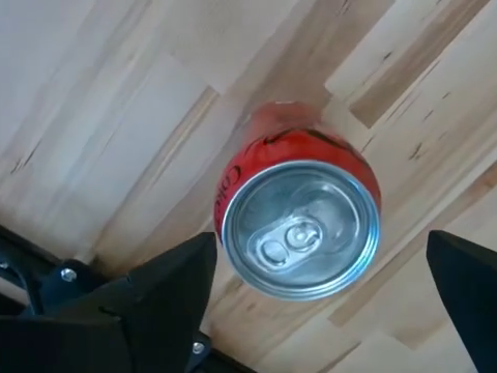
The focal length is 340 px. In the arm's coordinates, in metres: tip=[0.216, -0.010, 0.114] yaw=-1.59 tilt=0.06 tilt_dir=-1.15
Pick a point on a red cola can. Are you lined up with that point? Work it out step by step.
Red cola can: at (297, 206)
Spot straight below the gripper: (322, 238)
Gap right in the image ≈ -0.008 m
Gap up in the image ≈ 0.012 m
Image right, in the arm's axes = (cos(yaw), sin(yaw)) = (cos(-1.59), sin(-1.59)) = (-0.019, -1.000)
Image up, in the arm's axes = (-sin(yaw), cos(yaw)) = (1.000, -0.019)
Move = gap right · image right + gap up · image up = -0.008 · (-0.019, -1.000) + 0.012 · (1.000, -0.019) = (0.012, 0.008) m
New position = tip + move = (0.216, -0.010) + (0.012, 0.008) = (0.228, -0.002) m
Distance to move = √(0.012² + 0.008²) = 0.014 m
Lined up (within 0.02 m)? 0.014 < 0.02, so yes
